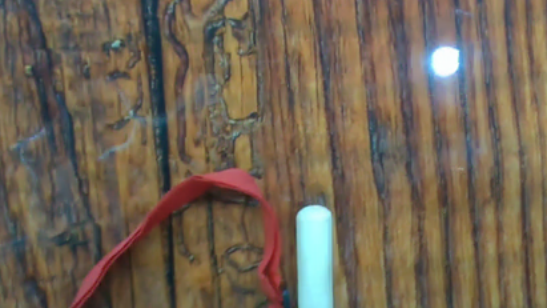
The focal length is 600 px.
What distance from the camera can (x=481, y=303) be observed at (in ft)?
1.284

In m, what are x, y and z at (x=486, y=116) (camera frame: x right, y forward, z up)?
(0.136, 0.375, 0.024)

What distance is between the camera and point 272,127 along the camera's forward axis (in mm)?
367

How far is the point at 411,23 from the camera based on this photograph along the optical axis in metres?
0.364

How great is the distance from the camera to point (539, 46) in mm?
372

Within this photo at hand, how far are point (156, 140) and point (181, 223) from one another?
5.2cm

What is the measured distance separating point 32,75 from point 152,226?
4.25 inches

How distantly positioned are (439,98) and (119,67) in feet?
0.636

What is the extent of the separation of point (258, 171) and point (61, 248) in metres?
0.124

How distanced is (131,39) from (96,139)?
6.1 centimetres

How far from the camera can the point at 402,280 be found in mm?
385

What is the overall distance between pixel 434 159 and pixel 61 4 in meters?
0.238

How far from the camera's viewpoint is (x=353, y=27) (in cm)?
36.2

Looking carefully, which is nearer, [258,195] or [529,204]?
[258,195]

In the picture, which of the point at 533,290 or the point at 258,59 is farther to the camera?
the point at 533,290

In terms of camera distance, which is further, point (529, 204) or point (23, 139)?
point (529, 204)

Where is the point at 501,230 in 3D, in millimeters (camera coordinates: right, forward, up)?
(150, 386, -50)

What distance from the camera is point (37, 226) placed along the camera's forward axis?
1.197 feet

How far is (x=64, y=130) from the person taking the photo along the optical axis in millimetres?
359

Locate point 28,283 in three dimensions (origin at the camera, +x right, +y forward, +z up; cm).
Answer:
(-14.3, 36.9, -7.6)

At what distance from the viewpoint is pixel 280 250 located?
14.71 inches
